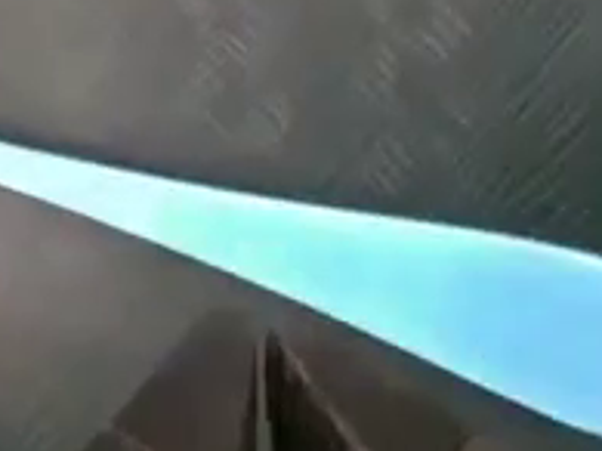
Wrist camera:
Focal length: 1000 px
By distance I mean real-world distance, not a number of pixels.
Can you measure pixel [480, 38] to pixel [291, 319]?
Close to 5 cm.
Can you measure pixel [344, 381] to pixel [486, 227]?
Close to 6 cm.
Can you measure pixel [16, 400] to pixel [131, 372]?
Close to 2 cm.
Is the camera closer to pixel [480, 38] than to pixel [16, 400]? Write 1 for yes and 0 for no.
1
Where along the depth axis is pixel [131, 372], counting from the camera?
Estimated at 16 cm.
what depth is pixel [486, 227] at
14 cm, roughly.
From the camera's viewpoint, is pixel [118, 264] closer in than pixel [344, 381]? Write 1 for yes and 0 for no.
0
